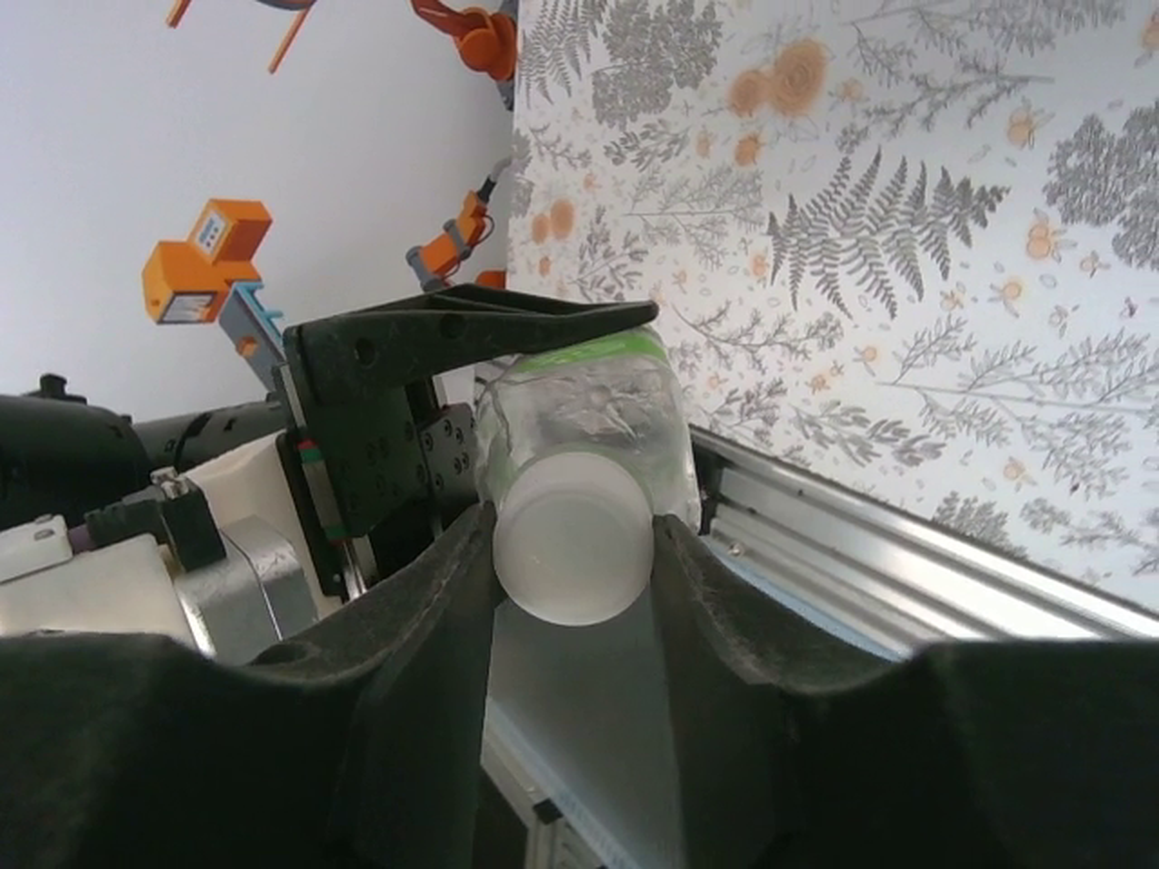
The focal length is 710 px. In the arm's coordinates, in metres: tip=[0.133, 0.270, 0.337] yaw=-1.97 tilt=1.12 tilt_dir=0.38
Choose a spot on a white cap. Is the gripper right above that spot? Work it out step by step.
White cap: at (573, 533)
Going straight down, the gripper lands at: (1152, 406)
Error right in the image ~ 0.011 m, after correcting for the viewing angle (in raw pixels, the point is left of the landing spot)
Error up in the image ~ 0.002 m
Image right, in the arm's axes = (cos(yaw), sin(yaw)) = (cos(-1.97), sin(-1.97)) = (-0.389, -0.921)
Image up, in the arm's axes = (-sin(yaw), cos(yaw)) = (0.921, -0.389)
Move = error right * image right + error up * image up = 0.011 * (-0.389, -0.921) + 0.002 * (0.921, -0.389) = (-0.002, -0.011) m
Goal = tip + move = (0.133, 0.270) + (-0.002, -0.011) = (0.131, 0.259) m
Distance to move = sqrt((-0.002)**2 + (-0.011)**2) = 0.011 m
Lined up (within 0.02 m)? 0.011 < 0.02, so yes
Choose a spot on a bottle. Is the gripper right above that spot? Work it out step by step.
Bottle: at (562, 399)
Going straight down, the gripper lands at: (1152, 406)
Error right in the image ~ -0.035 m
Error up in the image ~ 0.021 m
Image right, in the arm's axes = (cos(yaw), sin(yaw)) = (cos(-1.97), sin(-1.97)) = (-0.389, -0.921)
Image up, in the arm's axes = (-sin(yaw), cos(yaw)) = (0.921, -0.389)
Move = error right * image right + error up * image up = -0.035 * (-0.389, -0.921) + 0.021 * (0.921, -0.389) = (0.033, 0.024) m
Goal = tip + move = (0.133, 0.270) + (0.033, 0.024) = (0.166, 0.294) m
Distance to move = sqrt(0.033**2 + 0.024**2) = 0.041 m
Lined up (within 0.02 m)? 0.041 >= 0.02, so no
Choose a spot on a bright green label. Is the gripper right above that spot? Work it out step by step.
Bright green label: at (629, 343)
Going straight down, the gripper lands at: (1152, 406)
Error right in the image ~ -0.057 m
Error up in the image ~ 0.033 m
Image right, in the arm's axes = (cos(yaw), sin(yaw)) = (cos(-1.97), sin(-1.97)) = (-0.389, -0.921)
Image up, in the arm's axes = (-sin(yaw), cos(yaw)) = (0.921, -0.389)
Move = error right * image right + error up * image up = -0.057 * (-0.389, -0.921) + 0.033 * (0.921, -0.389) = (0.053, 0.040) m
Goal = tip + move = (0.133, 0.270) + (0.053, 0.040) = (0.186, 0.310) m
Distance to move = sqrt(0.053**2 + 0.040**2) = 0.066 m
Lined up (within 0.02 m)? 0.066 >= 0.02, so no
